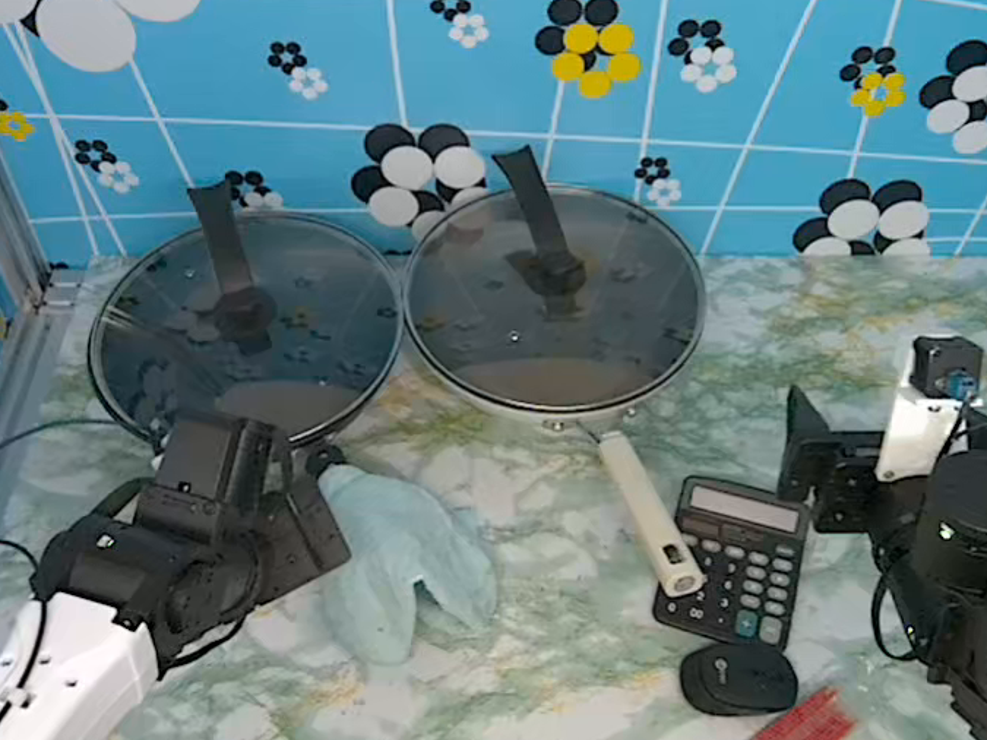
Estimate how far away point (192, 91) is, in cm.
109.2
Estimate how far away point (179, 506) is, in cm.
60.9
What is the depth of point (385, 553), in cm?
86.2
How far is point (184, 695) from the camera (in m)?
0.92
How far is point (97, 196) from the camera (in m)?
1.19
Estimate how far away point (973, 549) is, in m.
0.53
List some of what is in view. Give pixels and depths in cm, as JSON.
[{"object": "black computer mouse", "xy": [714, 680], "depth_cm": 89.5}]
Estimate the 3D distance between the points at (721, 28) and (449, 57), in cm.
26.5
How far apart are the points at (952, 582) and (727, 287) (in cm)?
70.4
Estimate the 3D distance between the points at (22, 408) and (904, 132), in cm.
96.7
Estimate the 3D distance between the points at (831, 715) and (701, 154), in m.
0.58
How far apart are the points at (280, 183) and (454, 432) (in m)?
0.33
